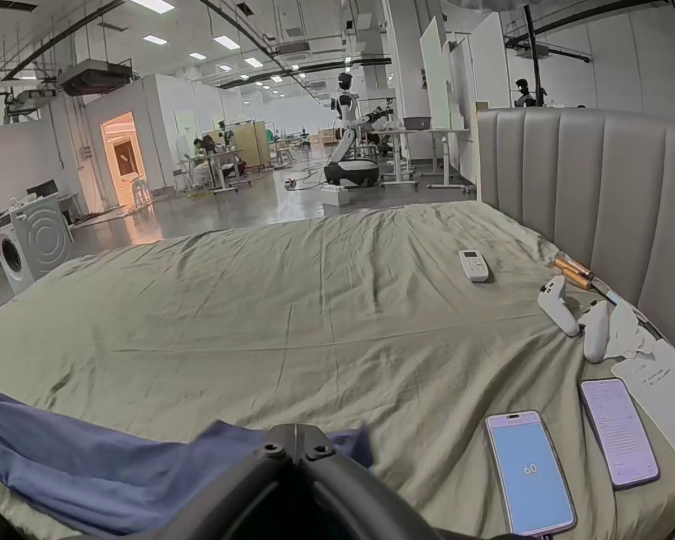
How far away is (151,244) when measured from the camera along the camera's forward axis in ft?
3.836

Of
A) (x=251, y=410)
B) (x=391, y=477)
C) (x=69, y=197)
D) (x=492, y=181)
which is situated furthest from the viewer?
(x=69, y=197)

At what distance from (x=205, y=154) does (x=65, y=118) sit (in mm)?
3946

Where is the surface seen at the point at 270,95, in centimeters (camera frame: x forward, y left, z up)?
(699.2, 152.0, 429.8)

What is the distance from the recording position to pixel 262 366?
452 millimetres

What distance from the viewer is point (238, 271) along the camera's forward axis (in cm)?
79.0

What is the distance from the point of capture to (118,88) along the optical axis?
18.575 feet

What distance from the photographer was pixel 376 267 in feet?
2.376

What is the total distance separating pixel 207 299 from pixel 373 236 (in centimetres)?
49.1

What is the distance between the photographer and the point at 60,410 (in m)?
0.347

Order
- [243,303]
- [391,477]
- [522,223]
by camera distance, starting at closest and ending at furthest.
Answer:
[391,477]
[243,303]
[522,223]

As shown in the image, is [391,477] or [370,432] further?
[370,432]

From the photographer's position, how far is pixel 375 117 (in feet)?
12.632

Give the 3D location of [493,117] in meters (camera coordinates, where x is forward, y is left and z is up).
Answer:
(0.929, -0.531, 0.509)

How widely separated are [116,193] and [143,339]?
7.993 metres

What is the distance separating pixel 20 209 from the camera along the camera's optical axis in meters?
1.741

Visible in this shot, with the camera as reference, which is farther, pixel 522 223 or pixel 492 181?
pixel 492 181

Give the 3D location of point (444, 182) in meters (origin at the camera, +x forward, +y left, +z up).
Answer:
(3.811, -1.354, 1.098)

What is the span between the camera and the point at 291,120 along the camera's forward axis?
23.651 feet

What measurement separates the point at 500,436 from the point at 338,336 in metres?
0.289

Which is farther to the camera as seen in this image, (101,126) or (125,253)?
(101,126)

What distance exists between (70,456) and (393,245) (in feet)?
2.645

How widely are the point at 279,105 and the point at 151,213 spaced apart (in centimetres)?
406.2
